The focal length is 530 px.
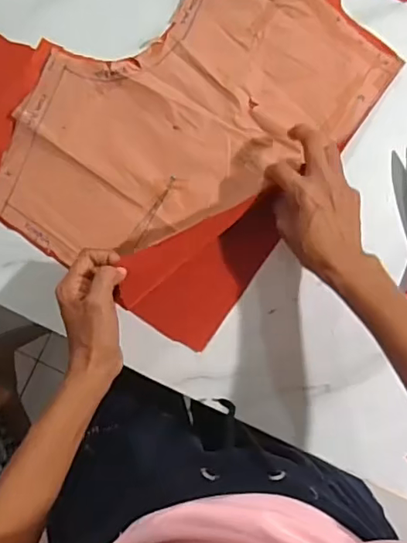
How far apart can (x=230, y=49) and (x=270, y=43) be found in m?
0.04

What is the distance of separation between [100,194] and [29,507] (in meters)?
0.32

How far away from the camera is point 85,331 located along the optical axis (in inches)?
18.01

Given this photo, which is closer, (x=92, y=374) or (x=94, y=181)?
(x=92, y=374)

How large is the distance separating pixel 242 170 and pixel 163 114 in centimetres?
10.3

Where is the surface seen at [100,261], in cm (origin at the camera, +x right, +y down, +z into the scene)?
(-9.5, -1.0, 49.2)

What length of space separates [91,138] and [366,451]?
0.45 m

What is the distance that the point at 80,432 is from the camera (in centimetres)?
45.3

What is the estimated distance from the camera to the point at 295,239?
0.50m

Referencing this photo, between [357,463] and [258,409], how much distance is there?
123 mm

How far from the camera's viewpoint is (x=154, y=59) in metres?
0.56

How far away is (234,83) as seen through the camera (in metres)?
0.56

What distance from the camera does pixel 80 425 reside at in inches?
17.72

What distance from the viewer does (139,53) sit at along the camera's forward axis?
562 mm

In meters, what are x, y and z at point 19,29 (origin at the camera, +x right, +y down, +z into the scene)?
(-0.197, -0.260, 0.563)

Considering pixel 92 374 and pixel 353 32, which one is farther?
pixel 353 32

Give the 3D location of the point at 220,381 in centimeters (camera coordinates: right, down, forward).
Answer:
(1.8, 11.8, 57.3)

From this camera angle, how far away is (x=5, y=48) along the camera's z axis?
0.56 meters

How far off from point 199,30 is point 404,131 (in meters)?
0.24

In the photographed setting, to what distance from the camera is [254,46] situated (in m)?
0.56

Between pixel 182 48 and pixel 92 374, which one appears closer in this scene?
pixel 92 374
